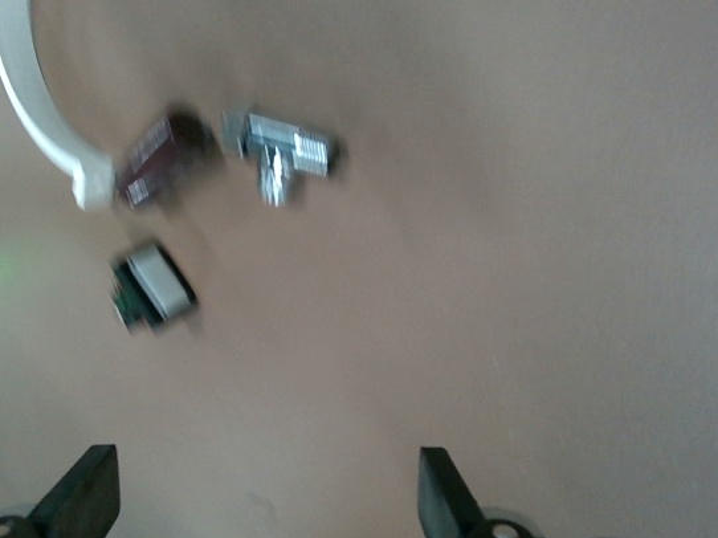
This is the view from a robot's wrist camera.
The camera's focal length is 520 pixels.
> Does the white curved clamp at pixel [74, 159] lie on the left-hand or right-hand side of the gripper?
left
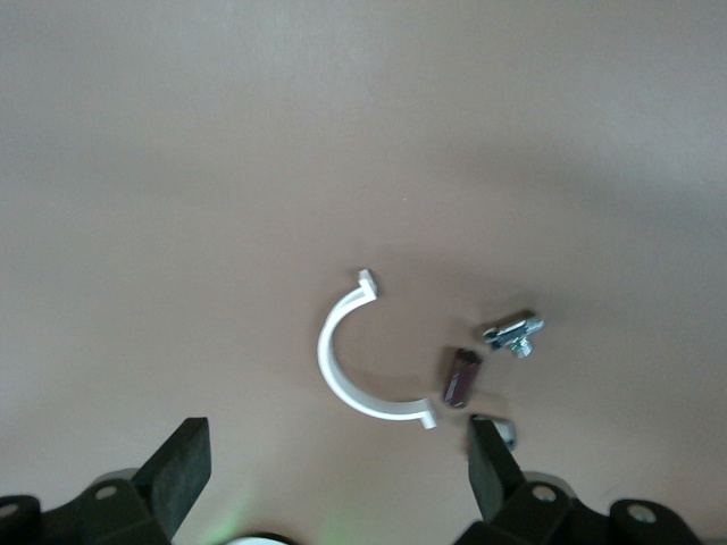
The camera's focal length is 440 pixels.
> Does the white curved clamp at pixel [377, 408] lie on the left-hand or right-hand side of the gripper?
right
